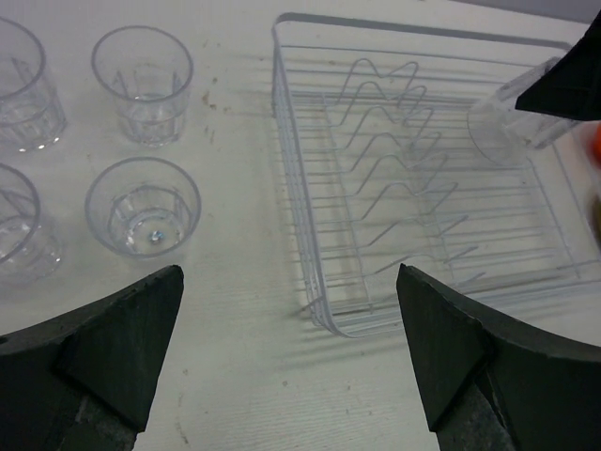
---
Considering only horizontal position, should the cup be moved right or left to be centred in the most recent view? Right
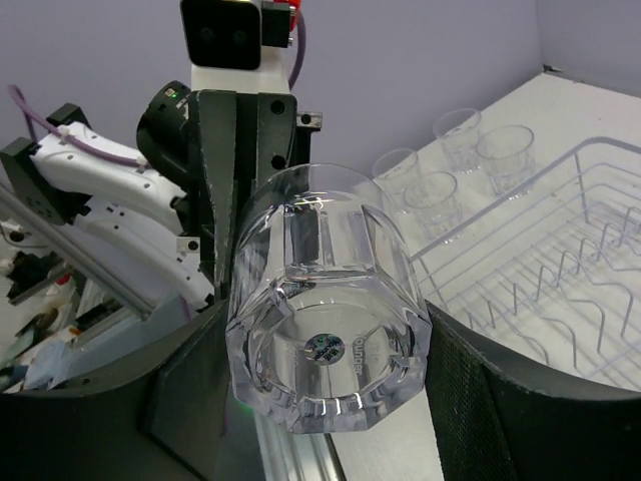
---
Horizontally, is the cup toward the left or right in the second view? Right
